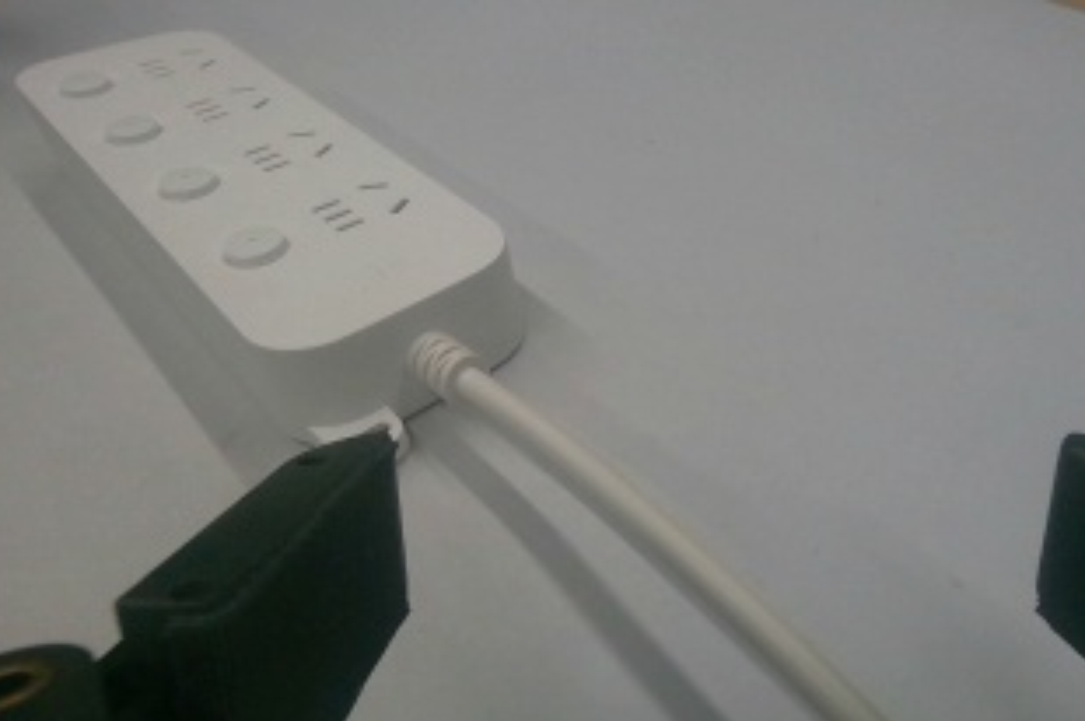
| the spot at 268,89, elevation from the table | 32 mm. |
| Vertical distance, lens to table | 143 mm. |
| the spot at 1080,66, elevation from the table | 0 mm. |
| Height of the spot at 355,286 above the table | 33 mm. |
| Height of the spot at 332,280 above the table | 32 mm. |
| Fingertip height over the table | 56 mm. |
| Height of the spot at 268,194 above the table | 32 mm. |
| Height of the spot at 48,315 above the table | 0 mm. |
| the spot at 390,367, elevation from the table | 20 mm. |
